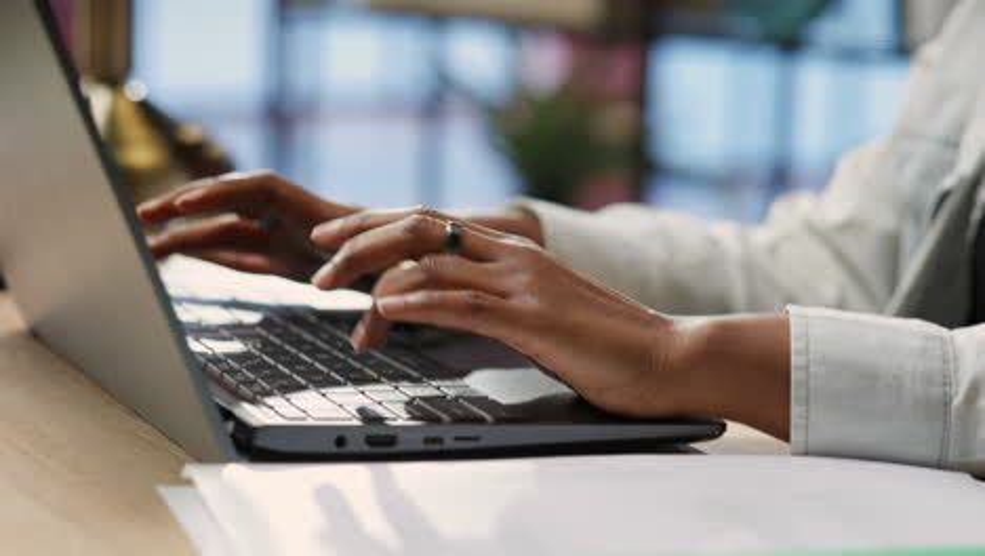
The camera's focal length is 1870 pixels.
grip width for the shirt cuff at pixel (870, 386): 7 cm
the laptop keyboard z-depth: 83 cm
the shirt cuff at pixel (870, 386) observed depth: 82 cm
